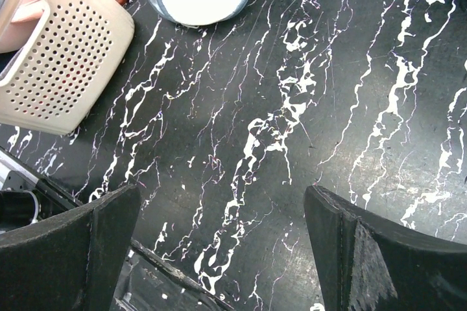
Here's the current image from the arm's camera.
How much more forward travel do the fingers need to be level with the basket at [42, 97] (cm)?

22.8

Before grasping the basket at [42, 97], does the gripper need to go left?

yes

